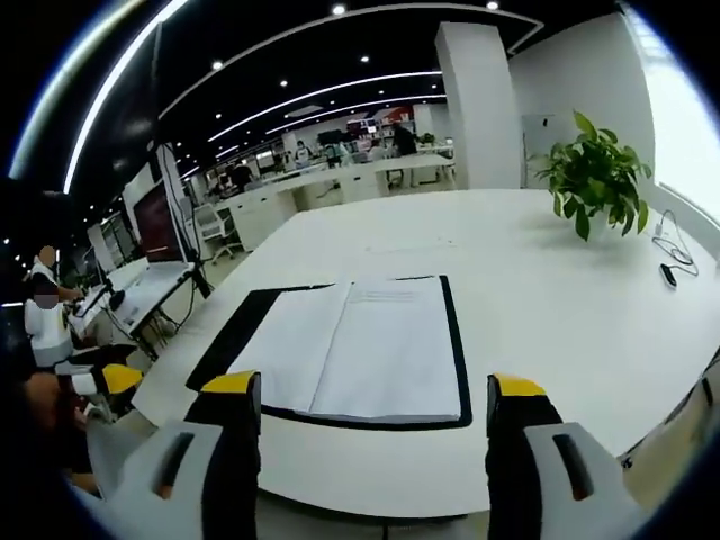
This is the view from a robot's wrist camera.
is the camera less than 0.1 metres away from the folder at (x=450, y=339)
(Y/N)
N
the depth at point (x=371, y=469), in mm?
198
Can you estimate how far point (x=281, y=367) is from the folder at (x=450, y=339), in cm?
26.6
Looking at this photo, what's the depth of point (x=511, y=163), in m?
2.294
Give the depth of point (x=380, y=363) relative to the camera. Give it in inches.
12.4
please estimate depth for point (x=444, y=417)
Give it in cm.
23.1
